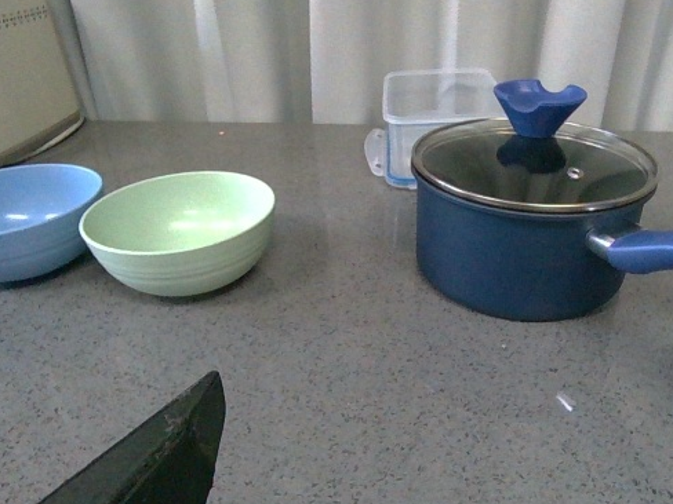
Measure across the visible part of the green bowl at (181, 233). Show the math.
Physical span ≈ 12.7 cm
Edge pixels: (80, 233), (270, 233)
Apparent span = 270 − 80 = 190 px
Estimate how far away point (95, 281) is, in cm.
41.7
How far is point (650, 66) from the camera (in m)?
0.718
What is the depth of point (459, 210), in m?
0.348
